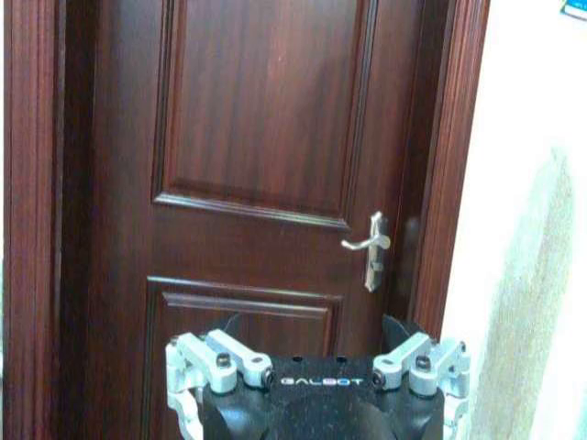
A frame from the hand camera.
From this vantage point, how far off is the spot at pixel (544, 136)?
The depth is 26.7in.
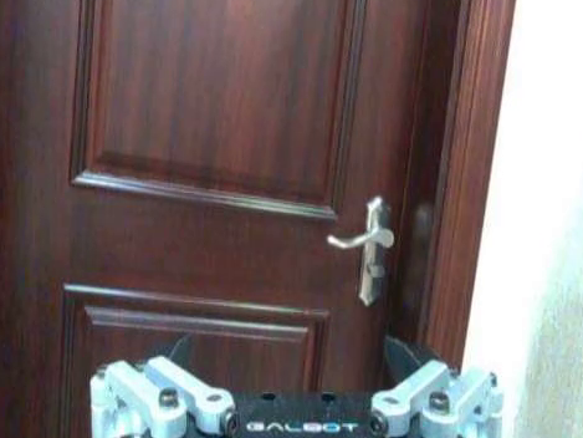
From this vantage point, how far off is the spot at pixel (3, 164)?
The depth is 23.3in.
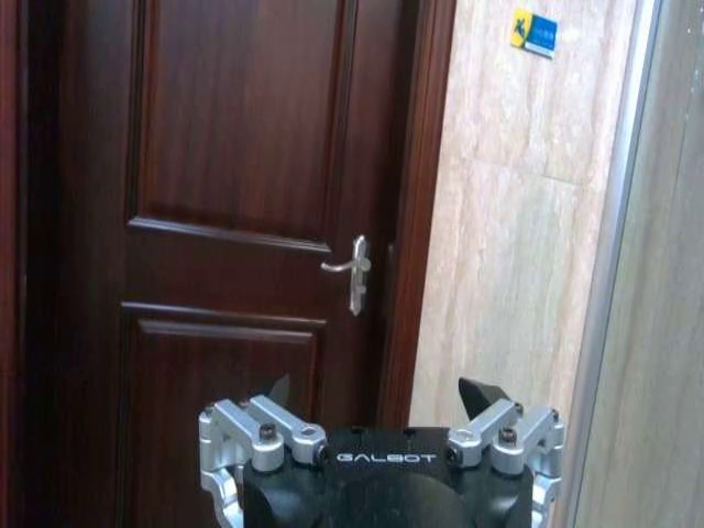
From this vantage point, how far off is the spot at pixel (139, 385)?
The depth is 30.9in.
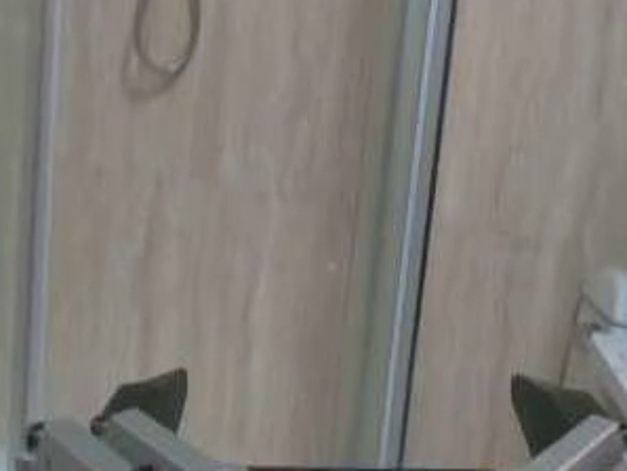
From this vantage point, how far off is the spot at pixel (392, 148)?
The depth is 40.9in.
